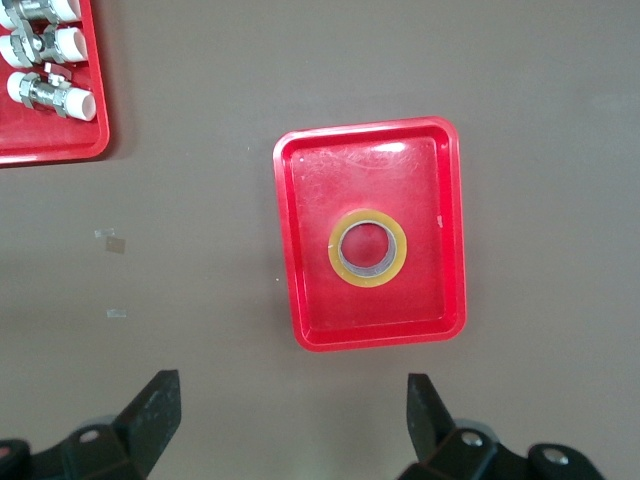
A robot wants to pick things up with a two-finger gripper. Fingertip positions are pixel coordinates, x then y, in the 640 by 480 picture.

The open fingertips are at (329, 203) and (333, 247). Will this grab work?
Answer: No

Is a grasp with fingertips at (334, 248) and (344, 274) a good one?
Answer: No

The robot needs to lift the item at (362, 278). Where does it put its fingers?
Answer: [[327, 268], [352, 254]]

